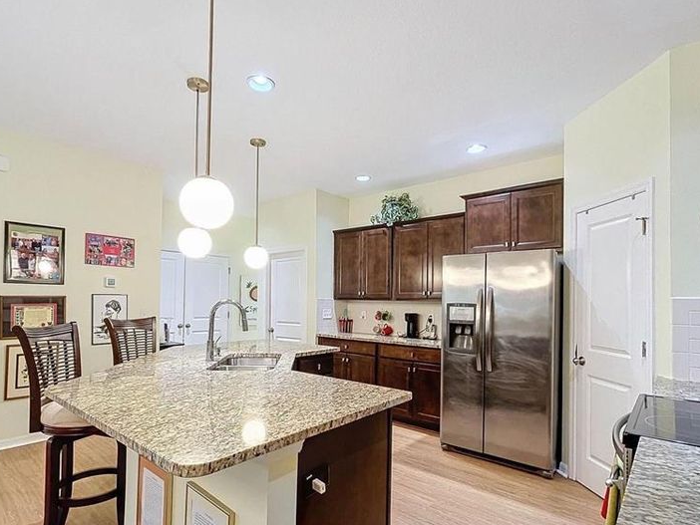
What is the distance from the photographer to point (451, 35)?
225 centimetres

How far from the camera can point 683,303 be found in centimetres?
216

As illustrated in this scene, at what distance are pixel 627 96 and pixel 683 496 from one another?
2.66 meters

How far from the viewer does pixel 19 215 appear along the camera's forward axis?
11.2 feet

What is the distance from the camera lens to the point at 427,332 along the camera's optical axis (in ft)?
15.3

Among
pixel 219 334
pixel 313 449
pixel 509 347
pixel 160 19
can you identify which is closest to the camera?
pixel 313 449

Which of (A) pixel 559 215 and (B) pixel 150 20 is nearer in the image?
(B) pixel 150 20

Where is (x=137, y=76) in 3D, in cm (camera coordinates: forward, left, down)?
(262, 140, -121)

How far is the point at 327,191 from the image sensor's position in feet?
17.4

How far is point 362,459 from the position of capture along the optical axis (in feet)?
5.00

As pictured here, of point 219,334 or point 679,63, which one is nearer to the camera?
point 679,63

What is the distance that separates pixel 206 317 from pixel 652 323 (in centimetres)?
544

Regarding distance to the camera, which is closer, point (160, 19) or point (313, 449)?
point (313, 449)

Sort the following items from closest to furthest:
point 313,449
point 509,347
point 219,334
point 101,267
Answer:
point 313,449
point 509,347
point 101,267
point 219,334

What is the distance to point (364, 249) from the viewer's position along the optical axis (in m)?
5.06

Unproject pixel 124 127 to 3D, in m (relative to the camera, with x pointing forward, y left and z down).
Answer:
(3.34, 1.92, -1.13)

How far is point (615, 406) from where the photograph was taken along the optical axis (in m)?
2.61

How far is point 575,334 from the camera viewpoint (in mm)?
2993

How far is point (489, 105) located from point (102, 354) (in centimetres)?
412

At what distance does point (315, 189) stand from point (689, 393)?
13.8ft

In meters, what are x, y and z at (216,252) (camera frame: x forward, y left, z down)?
(6.14, 2.12, -0.13)

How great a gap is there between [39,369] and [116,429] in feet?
4.72

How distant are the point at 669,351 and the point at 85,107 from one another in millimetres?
4230
